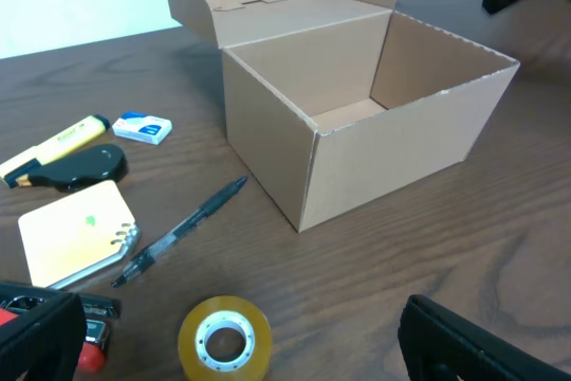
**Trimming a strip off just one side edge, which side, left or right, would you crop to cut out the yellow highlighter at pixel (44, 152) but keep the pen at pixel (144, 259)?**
left

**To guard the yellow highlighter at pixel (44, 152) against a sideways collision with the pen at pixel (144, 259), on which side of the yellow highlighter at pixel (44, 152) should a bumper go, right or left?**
right

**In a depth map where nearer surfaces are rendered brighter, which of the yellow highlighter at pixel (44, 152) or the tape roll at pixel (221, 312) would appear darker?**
the yellow highlighter

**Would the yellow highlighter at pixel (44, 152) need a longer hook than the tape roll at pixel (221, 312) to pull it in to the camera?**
yes

